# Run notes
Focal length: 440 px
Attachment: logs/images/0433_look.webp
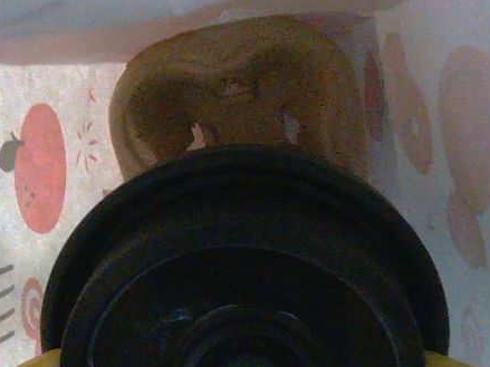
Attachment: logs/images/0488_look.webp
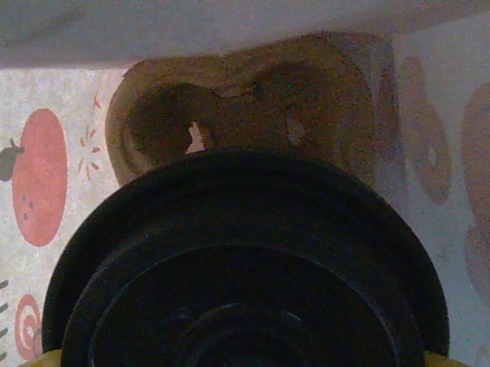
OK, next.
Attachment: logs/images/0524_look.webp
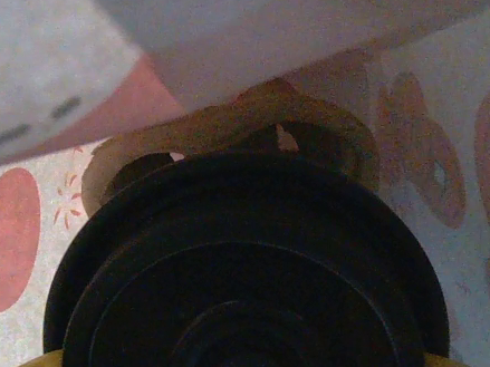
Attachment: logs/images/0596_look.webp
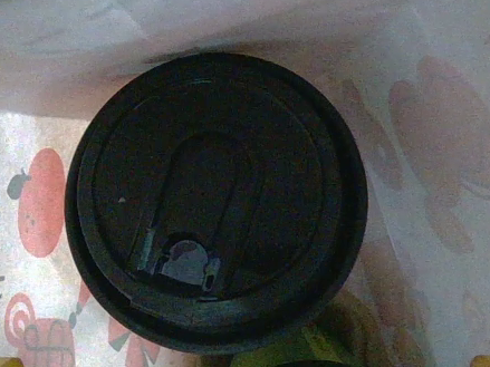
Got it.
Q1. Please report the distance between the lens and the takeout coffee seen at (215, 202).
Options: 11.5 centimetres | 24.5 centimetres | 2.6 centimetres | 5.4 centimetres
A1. 11.5 centimetres

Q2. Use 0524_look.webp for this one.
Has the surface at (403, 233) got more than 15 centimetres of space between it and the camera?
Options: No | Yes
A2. No

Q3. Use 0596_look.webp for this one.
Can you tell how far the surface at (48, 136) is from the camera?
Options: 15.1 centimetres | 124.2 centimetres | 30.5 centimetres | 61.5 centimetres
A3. 15.1 centimetres

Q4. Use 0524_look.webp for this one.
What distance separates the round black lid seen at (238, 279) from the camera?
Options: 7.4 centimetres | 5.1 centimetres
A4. 7.4 centimetres

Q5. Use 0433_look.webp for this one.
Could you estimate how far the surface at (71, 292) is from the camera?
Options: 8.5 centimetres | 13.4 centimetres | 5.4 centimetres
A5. 8.5 centimetres

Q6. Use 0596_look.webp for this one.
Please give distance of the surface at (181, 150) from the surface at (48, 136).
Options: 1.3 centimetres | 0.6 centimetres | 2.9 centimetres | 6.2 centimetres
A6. 6.2 centimetres

